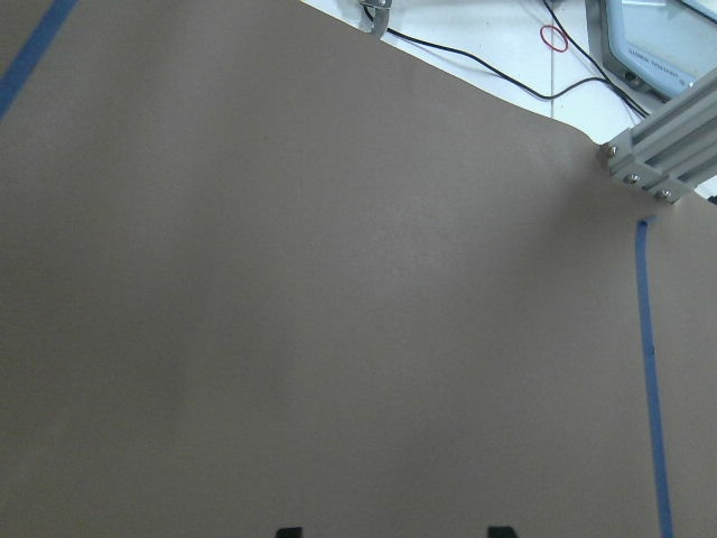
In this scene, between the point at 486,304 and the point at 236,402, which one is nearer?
the point at 236,402

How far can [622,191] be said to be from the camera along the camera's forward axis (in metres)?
0.398

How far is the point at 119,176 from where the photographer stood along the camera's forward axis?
253 mm

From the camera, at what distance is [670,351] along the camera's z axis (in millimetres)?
353

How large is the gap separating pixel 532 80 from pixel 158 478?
1.823ft

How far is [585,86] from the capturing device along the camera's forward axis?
2.042ft

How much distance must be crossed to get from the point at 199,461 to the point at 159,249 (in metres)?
0.098

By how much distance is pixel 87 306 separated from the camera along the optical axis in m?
0.225

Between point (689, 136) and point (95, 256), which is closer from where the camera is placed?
point (95, 256)

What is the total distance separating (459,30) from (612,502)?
1.584 ft

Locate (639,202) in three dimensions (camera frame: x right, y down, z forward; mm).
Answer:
(216, -54, 401)

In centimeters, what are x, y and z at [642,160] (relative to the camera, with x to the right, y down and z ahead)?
(20.6, -8.1, 37.8)

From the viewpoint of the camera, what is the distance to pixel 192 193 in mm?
264

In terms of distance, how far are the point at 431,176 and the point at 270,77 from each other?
0.115 metres

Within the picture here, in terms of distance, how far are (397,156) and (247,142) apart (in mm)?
94

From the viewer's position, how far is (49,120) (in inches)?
9.83

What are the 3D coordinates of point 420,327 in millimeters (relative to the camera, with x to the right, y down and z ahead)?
(34, 30, 285)

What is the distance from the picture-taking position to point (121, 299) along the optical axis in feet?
0.761

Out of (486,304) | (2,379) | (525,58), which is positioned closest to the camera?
(2,379)

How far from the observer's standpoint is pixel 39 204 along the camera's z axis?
9.20 inches

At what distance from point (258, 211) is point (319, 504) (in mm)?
146

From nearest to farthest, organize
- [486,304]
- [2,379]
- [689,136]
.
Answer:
[2,379] → [486,304] → [689,136]

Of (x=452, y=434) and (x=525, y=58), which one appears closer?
(x=452, y=434)
